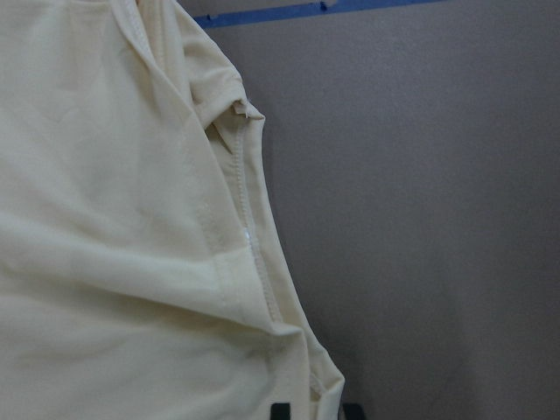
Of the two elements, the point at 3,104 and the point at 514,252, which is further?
the point at 3,104

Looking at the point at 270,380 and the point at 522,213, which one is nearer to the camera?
the point at 270,380

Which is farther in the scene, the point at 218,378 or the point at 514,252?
the point at 514,252

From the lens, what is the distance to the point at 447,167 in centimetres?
22.9

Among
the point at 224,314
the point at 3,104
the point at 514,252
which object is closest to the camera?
the point at 224,314

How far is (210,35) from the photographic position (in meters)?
0.261

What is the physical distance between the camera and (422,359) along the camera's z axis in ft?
0.661

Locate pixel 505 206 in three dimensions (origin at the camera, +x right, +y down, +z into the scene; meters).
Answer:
(0.122, -0.001, 0.220)

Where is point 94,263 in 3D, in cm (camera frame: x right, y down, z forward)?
(-9.0, 2.7, 19.6)

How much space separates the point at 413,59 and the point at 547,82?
0.079 meters

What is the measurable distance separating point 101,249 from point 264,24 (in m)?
0.170

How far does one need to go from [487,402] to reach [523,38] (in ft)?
0.694

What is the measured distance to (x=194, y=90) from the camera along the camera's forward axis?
233mm

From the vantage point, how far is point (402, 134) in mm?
236

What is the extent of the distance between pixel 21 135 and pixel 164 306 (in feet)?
0.435

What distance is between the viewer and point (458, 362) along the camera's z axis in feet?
0.656

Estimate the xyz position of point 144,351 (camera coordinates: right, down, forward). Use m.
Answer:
(-0.065, 0.068, 0.193)

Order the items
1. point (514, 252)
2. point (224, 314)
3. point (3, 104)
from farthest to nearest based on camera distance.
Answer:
point (3, 104), point (514, 252), point (224, 314)

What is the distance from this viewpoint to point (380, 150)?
0.234m

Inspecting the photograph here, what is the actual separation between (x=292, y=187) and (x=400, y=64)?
0.338 feet

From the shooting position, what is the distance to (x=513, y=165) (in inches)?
8.91

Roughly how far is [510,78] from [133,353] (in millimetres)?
259

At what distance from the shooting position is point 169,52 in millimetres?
238
